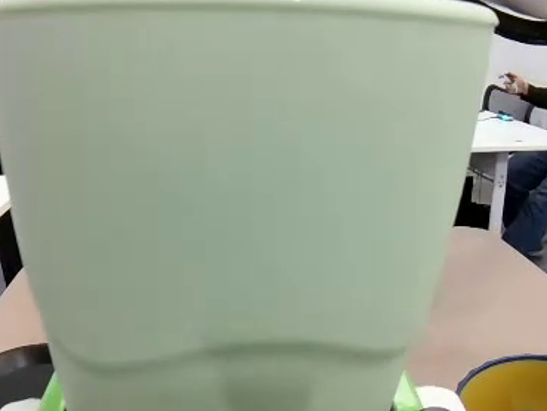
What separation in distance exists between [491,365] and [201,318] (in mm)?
176

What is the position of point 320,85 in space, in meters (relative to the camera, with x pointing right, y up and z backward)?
(0.006, 0.014, -0.061)

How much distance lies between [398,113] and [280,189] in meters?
0.018

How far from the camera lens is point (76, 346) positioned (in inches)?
3.06

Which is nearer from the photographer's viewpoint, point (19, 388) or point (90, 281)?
point (90, 281)

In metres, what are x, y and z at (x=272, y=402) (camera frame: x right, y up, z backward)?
(0.000, -0.032, -0.084)

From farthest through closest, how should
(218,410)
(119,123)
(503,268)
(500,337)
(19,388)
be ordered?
(503,268) → (500,337) → (19,388) → (218,410) → (119,123)

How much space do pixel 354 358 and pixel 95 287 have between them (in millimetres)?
41

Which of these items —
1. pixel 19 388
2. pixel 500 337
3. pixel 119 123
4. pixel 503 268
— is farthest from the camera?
pixel 503 268

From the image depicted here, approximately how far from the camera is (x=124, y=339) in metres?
0.076

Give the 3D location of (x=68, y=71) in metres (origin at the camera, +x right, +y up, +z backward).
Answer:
(-0.024, 0.016, -0.058)

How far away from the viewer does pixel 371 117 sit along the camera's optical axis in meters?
0.065

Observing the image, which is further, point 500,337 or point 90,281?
point 500,337

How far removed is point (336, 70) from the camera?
0.200ft

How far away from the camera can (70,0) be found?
2.14 inches

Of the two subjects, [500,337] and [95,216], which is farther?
[500,337]

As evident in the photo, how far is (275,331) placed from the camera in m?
0.077

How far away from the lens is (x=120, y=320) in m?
0.074

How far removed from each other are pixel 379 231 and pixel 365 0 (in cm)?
3.1

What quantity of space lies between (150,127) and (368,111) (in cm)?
2.6

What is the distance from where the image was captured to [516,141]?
66.52 inches

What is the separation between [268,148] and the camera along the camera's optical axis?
2.52 inches

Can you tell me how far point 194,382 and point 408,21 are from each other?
60 mm
